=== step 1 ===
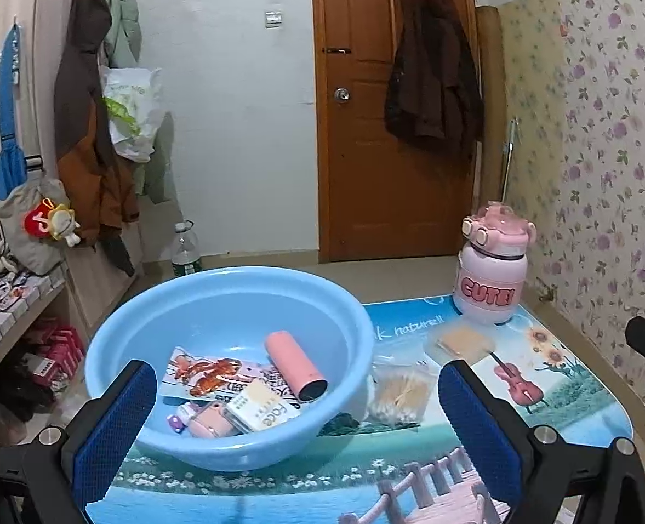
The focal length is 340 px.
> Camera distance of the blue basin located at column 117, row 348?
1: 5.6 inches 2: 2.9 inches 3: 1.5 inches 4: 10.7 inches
4
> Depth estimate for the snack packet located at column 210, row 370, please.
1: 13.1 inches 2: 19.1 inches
1
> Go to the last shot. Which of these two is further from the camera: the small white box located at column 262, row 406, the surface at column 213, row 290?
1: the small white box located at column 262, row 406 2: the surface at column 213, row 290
2
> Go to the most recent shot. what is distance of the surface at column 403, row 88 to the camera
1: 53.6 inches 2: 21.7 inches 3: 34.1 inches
1
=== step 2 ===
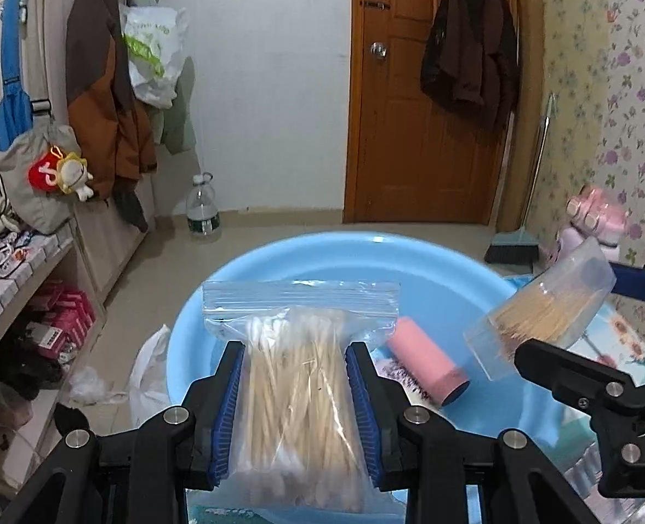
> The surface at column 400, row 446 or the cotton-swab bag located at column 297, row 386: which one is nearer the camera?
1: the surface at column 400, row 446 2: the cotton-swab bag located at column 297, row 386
1
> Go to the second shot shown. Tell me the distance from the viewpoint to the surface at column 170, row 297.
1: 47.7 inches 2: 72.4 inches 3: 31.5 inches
1
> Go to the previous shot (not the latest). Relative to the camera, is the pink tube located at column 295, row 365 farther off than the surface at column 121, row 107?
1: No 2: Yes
1
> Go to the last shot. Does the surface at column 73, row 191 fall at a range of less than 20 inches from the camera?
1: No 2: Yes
1
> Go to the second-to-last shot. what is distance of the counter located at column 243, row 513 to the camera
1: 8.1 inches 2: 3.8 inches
1
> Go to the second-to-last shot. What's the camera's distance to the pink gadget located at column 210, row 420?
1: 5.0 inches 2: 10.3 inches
2
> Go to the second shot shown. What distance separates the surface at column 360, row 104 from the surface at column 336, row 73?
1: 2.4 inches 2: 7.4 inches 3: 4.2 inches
2
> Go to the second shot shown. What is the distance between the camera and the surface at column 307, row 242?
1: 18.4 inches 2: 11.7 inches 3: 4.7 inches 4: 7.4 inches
2
